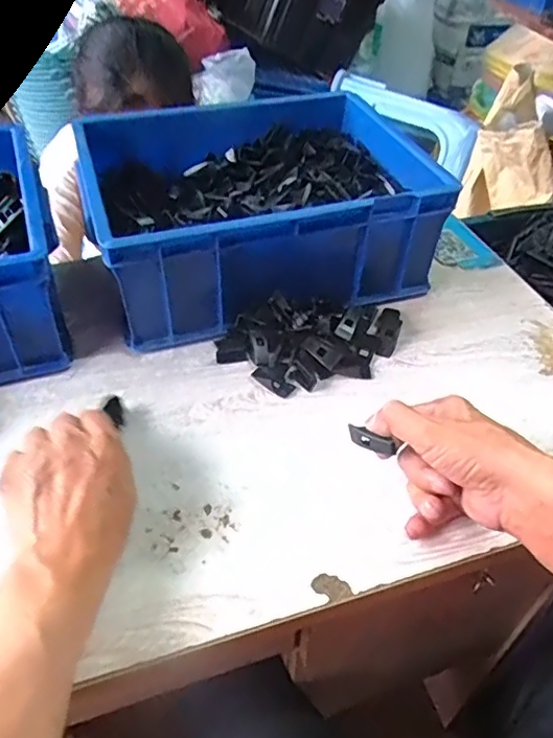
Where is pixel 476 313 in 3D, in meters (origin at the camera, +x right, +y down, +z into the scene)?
(0.213, -0.060, 0.623)

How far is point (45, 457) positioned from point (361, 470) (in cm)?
23.3

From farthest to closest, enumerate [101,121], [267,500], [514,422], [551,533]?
1. [101,121]
2. [514,422]
3. [267,500]
4. [551,533]

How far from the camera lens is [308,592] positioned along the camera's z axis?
1.303 ft

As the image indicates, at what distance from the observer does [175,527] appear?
0.432m

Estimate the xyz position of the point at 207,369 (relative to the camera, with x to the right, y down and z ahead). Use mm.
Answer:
(-65, 1, 550)

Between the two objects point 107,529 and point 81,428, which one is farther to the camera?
point 81,428

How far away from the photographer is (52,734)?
297 mm

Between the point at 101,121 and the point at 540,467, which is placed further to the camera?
the point at 101,121

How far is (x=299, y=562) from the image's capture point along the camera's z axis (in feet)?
1.359

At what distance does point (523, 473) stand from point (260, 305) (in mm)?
287

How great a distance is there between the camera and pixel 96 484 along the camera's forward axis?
38.4 centimetres

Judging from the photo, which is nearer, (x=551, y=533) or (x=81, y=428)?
(x=551, y=533)

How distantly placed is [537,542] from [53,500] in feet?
1.010

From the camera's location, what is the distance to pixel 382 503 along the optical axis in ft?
1.462

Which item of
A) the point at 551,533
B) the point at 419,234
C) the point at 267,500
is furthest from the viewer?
the point at 419,234

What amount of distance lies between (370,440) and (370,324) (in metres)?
0.195

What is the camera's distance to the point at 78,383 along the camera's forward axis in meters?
0.535

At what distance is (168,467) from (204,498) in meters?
0.041

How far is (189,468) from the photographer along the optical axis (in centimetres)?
47.1

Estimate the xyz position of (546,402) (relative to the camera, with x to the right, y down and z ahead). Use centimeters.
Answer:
(24.4, 3.1, 52.7)

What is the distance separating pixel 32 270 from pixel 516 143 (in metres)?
1.396

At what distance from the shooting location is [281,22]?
6.396 ft
